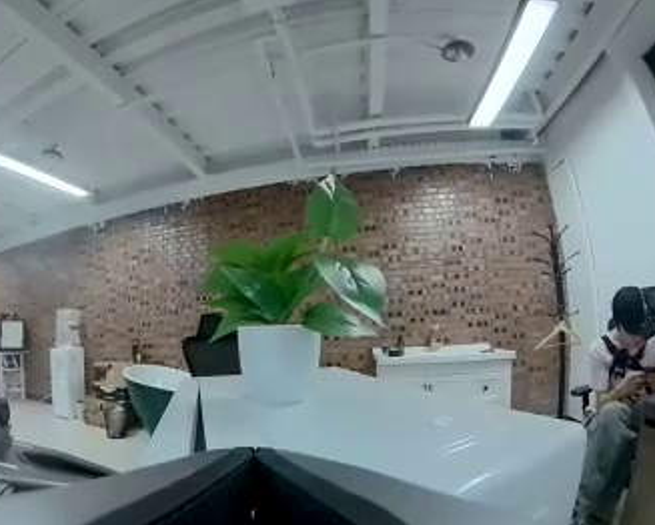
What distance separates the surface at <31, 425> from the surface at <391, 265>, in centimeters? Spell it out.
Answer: Four hundred nine centimetres.
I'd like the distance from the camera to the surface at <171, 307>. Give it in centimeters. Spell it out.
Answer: Two hundred eighty-seven centimetres.
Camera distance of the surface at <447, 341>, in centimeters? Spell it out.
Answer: Two hundred fifty-six centimetres.
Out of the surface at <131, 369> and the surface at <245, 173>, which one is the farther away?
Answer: The surface at <245, 173>.
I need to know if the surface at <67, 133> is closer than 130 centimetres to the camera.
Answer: Nope.
